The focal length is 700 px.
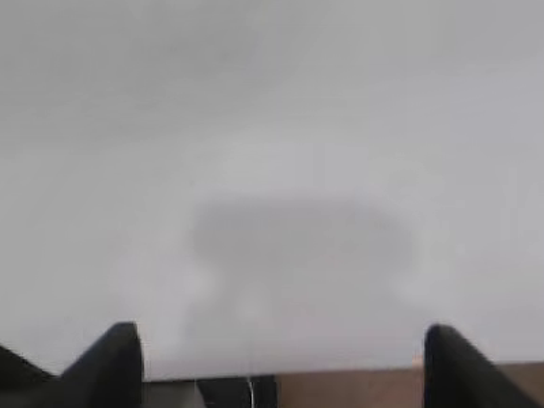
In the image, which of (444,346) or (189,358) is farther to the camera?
(189,358)

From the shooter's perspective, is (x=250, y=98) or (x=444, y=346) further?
(x=250, y=98)

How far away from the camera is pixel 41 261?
0.876 feet

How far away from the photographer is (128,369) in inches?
4.31

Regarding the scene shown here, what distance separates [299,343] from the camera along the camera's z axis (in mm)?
265

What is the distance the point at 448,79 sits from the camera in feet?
0.847

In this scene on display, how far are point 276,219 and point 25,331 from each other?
4.09 inches

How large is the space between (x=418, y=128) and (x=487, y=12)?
0.049 metres

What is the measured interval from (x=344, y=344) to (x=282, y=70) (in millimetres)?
106

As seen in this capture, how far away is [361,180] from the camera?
0.858ft

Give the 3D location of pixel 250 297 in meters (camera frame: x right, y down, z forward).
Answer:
(-0.008, 0.035, 0.265)

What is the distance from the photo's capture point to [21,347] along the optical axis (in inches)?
10.53

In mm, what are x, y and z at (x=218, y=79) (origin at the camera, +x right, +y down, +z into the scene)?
(-20, -47, 261)

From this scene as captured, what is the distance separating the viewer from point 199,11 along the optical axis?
0.260m

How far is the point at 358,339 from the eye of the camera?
264 mm

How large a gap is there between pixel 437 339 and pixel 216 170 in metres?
0.160

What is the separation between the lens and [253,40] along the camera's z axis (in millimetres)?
260

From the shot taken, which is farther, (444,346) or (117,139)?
(117,139)

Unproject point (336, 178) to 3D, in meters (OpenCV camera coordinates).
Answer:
(0.024, -0.010, 0.262)
